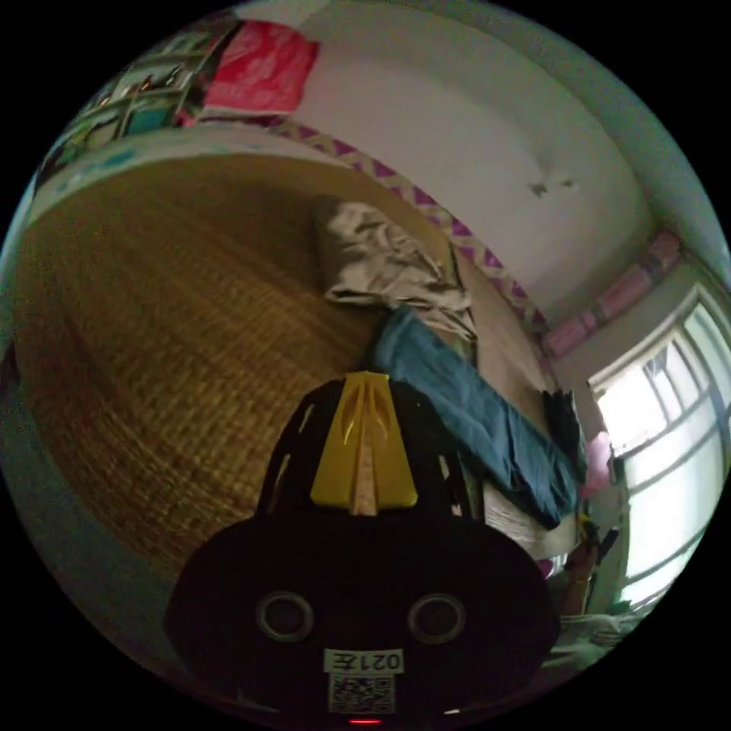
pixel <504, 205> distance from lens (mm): 1216
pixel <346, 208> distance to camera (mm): 408
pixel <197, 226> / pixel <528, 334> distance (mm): 2051
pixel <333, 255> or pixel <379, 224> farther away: pixel <379, 224>
